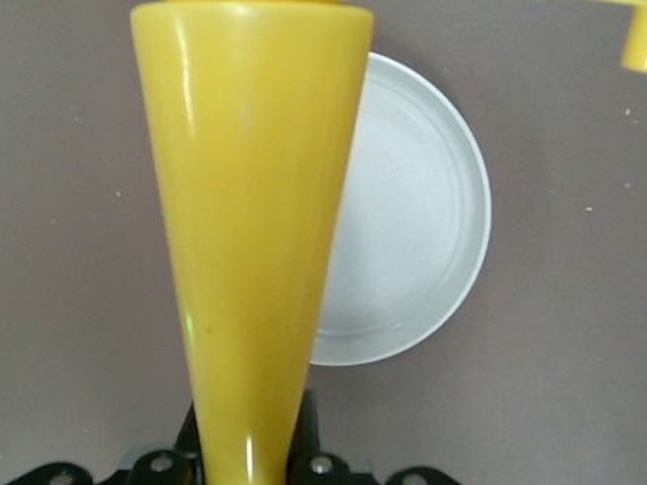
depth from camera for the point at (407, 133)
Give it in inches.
~13.2 in.

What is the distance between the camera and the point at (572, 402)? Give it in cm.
~37.3 cm.

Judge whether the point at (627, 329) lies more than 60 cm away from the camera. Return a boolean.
False

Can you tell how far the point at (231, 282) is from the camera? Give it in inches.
~3.8 in.

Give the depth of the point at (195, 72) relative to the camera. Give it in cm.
~8.3 cm.

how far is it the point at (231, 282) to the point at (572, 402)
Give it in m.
~0.342 m.

